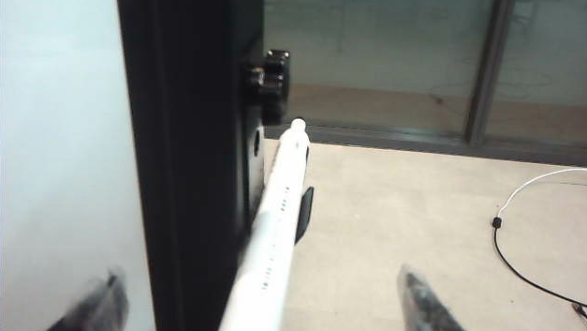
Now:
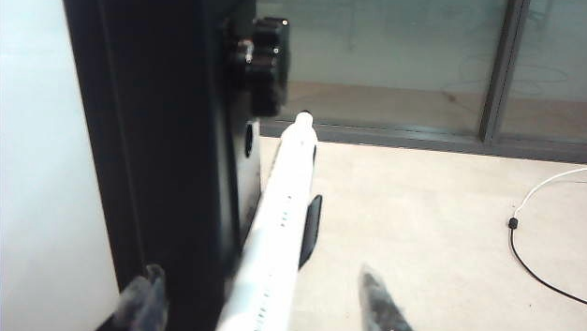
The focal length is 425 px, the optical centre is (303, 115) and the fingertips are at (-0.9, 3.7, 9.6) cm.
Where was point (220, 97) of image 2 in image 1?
[239, 110]
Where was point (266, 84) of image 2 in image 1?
[273, 102]
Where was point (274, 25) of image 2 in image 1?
[279, 58]
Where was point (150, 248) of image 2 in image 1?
[180, 225]
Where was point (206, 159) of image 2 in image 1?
[230, 157]
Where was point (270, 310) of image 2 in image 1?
[274, 270]
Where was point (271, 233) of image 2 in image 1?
[274, 214]
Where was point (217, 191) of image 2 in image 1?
[235, 182]
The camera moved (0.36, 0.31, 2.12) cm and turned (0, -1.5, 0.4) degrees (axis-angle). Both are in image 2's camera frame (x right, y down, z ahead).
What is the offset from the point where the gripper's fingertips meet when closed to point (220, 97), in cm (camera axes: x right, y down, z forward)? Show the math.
Same point in image 1: (239, 110)
Lens distortion: small
Without the rotation = (239, 110) rotated by (0, 1.5, -0.4) degrees = (250, 110)
Shift in x = 250 - 220 = 30 px
Pixels from centre = 250 - 303 = -53 px
Depth = (focal length * move right - pixels from centre * move ahead) / shift = (425 * 0.36 - (-53) * 2.12) / 30 = (153 - (-112.36)) / 30 = 265.36 / 30 = 8.8 cm
Right of the camera = (x - centre x) * depth / focal length = (220 - 303) * 8.8 / 425 = -1.7 cm
Down from the camera = (y - centre y) * depth / focal length = (97 - 115) * 8.8 / 425 = -0.4 cm
From the fingertips = (right, down, depth) - fingertips = (-1.7, -0.4, 8.8) - (-0.9, 3.7, 9.6) = (-0.8, -4.1, -0.8) cm
If I closed now, would that point be between the fingertips? no
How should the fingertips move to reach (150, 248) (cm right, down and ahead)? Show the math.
Same point in image 1: (180, 225)
Lens distortion: small
Without the rotation = (180, 225) rotated by (0, 1.5, -0.4) degrees = (193, 225)
Shift in x = 193 - 150 = 43 px
Pixels from centre = 193 - 303 = -110 px
Depth = (focal length * move right - pixels from centre * move ahead) / shift = (425 * 0.36 - (-110) * 2.12) / 43 = (153 - (-233.2)) / 43 = 386.2 / 43 = 9.0 cm
Right of the camera = (x - centre x) * depth / focal length = (150 - 303) * 9.0 / 425 = -3.2 cm
Down from the camera = (y - centre y) * depth / focal length = (248 - 115) * 9.0 / 425 = 2.8 cm
From the fingertips = (right, down, depth) - fingertips = (-3.2, 2.8, 9.0) - (-0.9, 3.7, 9.6) = (-2.3, -0.9, -0.6) cm
If I closed now, would that point be between the fingertips? maybe
